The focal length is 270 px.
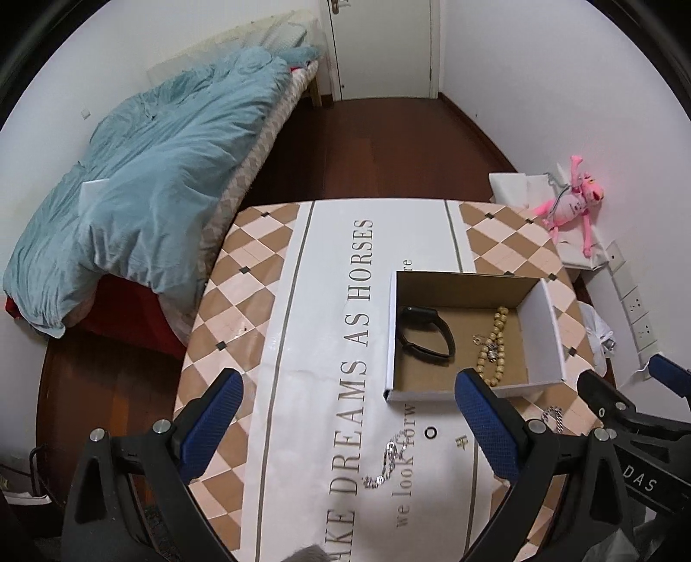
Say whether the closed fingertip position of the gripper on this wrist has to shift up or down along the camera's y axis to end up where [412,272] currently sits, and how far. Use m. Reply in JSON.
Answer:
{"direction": "up", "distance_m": 0.057}

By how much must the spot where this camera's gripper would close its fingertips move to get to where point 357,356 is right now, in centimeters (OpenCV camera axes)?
(1.3, 3.6, 16.4)

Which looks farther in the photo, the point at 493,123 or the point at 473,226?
the point at 493,123

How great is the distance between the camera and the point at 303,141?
1.483m

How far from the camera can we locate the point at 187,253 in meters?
0.358

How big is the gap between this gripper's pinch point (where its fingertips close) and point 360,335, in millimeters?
179

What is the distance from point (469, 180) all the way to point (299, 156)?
0.951 metres

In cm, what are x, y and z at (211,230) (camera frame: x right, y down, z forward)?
(-26.7, -12.4, 46.4)

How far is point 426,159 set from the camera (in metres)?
1.264

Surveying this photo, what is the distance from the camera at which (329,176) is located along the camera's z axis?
123.4 centimetres

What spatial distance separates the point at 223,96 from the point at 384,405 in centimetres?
92.5

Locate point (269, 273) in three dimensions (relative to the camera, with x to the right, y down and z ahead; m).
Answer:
(-0.111, -0.030, 0.369)

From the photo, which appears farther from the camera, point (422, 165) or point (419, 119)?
point (419, 119)

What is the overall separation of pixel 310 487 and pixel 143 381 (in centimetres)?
93.8

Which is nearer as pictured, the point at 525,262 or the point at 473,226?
the point at 525,262

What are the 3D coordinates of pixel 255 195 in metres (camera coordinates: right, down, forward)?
(-0.462, -0.496, 1.215)

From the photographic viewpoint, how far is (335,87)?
1766 millimetres

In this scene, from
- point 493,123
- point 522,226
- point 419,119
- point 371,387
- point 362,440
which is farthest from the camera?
point 419,119

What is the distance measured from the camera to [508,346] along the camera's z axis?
0.276 meters

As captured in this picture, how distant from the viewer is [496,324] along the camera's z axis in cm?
28.6

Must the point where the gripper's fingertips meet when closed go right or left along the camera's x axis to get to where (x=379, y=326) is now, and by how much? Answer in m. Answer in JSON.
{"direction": "right", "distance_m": 0.039}

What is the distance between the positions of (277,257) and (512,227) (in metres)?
0.386

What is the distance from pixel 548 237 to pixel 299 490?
522 millimetres

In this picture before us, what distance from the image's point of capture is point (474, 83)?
115.0cm

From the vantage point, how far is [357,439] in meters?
0.247

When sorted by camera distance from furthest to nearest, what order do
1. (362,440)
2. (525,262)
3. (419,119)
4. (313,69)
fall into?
1. (419,119)
2. (313,69)
3. (525,262)
4. (362,440)

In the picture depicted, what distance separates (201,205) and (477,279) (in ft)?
1.432
